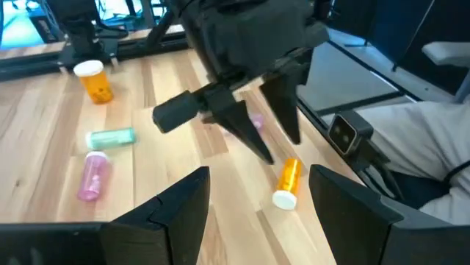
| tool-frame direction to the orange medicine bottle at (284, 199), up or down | down |
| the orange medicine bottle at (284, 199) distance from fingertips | 172 millimetres |
